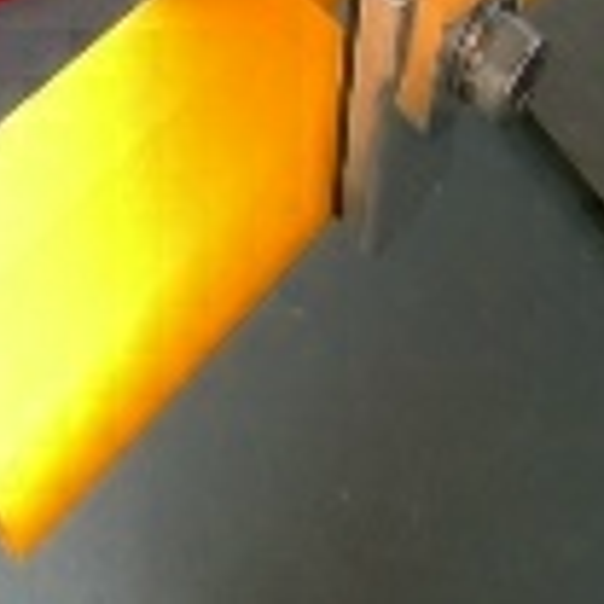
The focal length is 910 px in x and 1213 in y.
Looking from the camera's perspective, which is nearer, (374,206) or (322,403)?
(374,206)

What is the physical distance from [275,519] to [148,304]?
114 mm

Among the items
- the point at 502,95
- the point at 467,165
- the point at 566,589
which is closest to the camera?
the point at 502,95

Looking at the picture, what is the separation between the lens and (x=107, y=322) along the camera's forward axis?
0.12 metres

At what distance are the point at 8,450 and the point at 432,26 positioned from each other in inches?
2.62

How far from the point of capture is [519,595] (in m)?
0.22

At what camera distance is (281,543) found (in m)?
0.23

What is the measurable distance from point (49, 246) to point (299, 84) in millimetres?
44

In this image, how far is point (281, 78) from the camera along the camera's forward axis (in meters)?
0.14

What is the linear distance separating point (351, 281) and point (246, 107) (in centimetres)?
12.7

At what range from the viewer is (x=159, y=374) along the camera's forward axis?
12.4cm

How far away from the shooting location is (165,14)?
14.3 centimetres

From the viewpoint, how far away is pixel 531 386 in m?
0.25

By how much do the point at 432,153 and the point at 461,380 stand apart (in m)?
0.11

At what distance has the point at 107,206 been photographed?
128 millimetres

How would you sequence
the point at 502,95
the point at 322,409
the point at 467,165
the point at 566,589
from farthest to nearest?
1. the point at 467,165
2. the point at 322,409
3. the point at 566,589
4. the point at 502,95

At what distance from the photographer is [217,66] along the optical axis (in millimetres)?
141

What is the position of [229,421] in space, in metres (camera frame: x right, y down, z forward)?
(-0.020, 0.024, 0.241)

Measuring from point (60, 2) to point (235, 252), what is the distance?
213 millimetres

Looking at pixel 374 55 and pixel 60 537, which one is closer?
pixel 374 55

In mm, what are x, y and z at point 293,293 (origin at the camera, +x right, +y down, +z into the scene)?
(-3, -2, 261)

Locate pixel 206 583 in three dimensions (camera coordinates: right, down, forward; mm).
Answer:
(-24, 51, 221)

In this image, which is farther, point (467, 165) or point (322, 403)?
point (467, 165)
